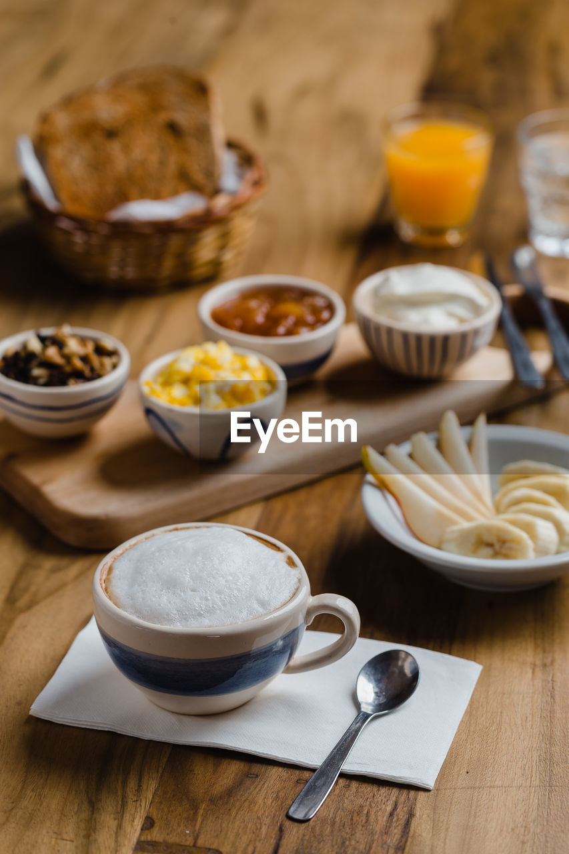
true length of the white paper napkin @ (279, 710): 186mm
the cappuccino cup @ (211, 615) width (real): 112mm
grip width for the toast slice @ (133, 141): 97mm
